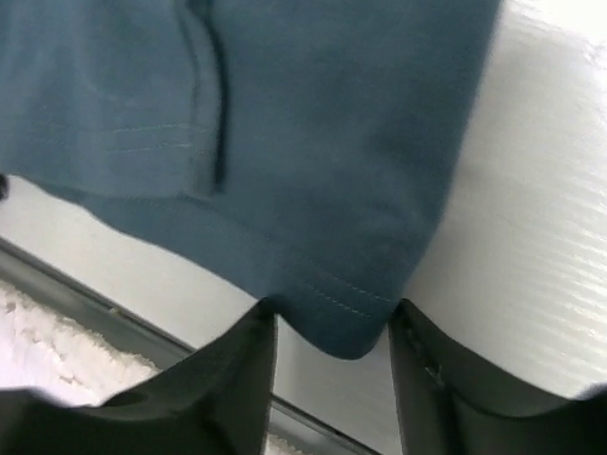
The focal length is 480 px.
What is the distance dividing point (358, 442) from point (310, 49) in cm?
13.5

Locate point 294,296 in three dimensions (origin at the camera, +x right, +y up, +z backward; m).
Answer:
(-0.003, -0.021, -0.147)

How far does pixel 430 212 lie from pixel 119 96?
0.10 metres

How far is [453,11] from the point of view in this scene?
11.3cm

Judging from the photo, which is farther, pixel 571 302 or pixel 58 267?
pixel 58 267

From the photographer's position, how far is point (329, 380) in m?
0.17

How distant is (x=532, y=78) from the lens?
115 mm

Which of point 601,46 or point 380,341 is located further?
point 380,341

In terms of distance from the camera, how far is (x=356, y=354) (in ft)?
0.48

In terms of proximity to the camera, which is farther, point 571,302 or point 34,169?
point 34,169

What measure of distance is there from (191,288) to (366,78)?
10.6cm

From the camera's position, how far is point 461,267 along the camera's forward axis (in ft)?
0.45

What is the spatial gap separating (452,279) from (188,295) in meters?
0.10

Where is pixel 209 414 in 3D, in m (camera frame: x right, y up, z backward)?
(-0.013, -0.026, -0.067)

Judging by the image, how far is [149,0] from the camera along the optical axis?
0.14 meters

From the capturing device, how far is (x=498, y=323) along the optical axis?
0.14 meters

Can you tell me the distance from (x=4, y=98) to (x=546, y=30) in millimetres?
186

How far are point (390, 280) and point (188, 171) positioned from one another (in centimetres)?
6.7

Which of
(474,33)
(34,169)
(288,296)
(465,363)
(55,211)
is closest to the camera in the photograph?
(465,363)

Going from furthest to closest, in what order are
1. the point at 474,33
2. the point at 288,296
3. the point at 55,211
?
the point at 55,211 > the point at 288,296 > the point at 474,33

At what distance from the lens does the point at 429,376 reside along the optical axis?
0.08 metres

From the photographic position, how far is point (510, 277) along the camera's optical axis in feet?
0.43

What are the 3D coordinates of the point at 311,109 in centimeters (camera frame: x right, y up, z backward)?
(0.2, 3.3, -13.6)
